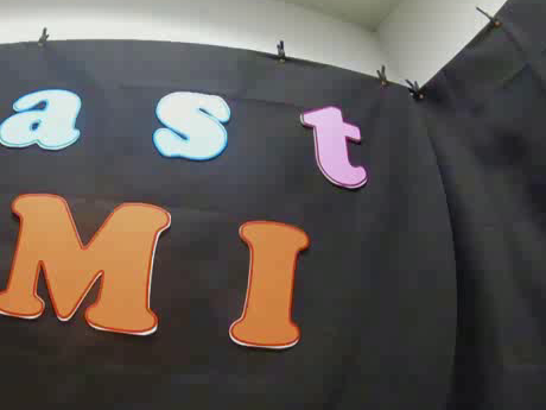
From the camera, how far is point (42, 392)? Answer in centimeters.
64.2 centimeters

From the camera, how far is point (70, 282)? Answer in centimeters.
77.2 centimeters

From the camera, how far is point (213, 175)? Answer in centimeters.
101.3 centimeters

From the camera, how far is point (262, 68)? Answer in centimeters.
130.1 centimeters

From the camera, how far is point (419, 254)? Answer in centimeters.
108.4 centimeters

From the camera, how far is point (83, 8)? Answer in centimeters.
141.9 centimeters

